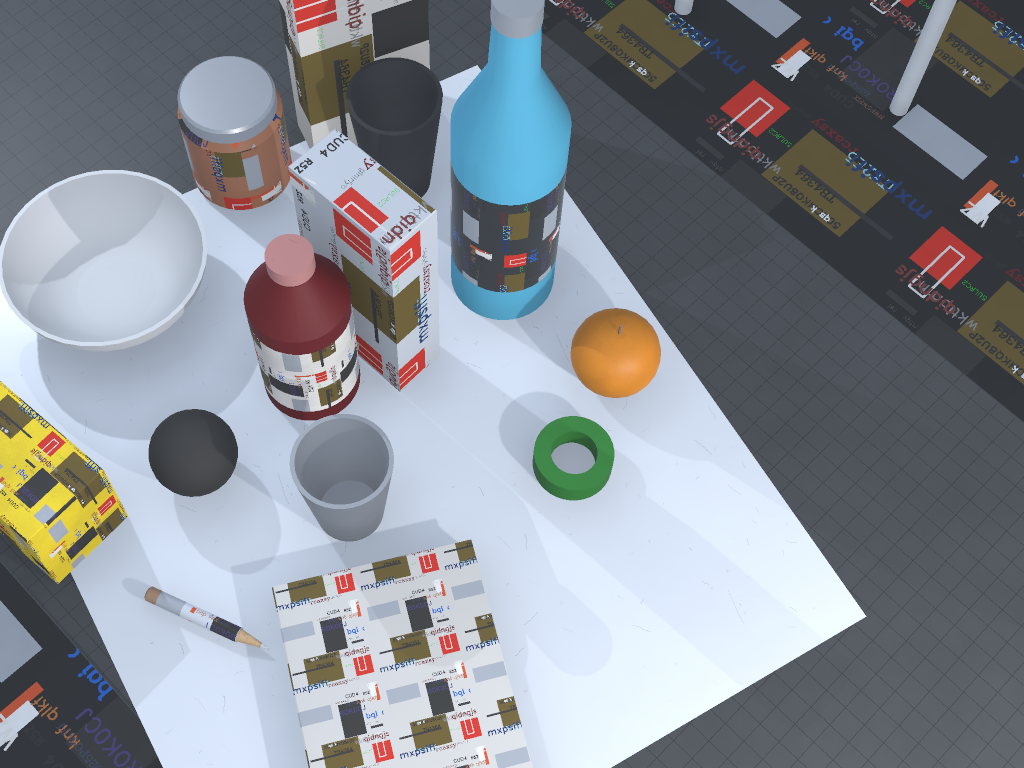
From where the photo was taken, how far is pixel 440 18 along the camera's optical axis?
119.9 centimetres

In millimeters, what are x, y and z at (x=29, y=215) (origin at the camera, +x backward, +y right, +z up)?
(-1048, -342, 119)

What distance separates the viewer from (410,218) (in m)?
0.887

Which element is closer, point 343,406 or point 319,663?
point 319,663

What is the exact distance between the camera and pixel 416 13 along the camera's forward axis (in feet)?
3.395

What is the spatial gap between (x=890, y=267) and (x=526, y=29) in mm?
1459

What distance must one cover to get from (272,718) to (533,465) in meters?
0.242

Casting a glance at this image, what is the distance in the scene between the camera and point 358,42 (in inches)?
40.70

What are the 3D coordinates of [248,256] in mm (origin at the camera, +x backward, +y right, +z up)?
(-1092, -195, 94)

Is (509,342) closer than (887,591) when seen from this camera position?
No

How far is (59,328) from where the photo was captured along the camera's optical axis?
1.040 meters

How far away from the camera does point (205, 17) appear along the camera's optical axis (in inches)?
46.89

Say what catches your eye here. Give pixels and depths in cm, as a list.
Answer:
- cup (397,108): 109.0 cm
- jar (234,132): 102.4 cm

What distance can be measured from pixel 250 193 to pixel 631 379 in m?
0.315

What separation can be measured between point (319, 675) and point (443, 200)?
37.9 cm

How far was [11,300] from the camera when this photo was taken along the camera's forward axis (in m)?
1.010

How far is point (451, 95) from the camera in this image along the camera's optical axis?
45.83 inches

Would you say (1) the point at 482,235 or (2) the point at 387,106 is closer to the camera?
(1) the point at 482,235
